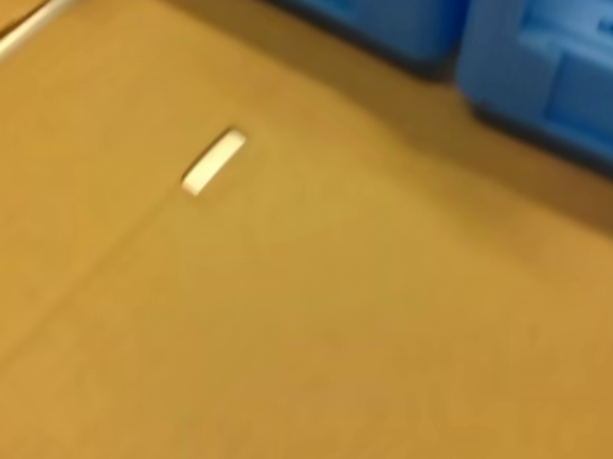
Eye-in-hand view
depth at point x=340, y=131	30.8 cm.
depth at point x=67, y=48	32.2 cm.
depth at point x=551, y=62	25.7 cm.
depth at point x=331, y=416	25.6 cm.
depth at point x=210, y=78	31.8 cm.
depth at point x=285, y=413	25.6 cm.
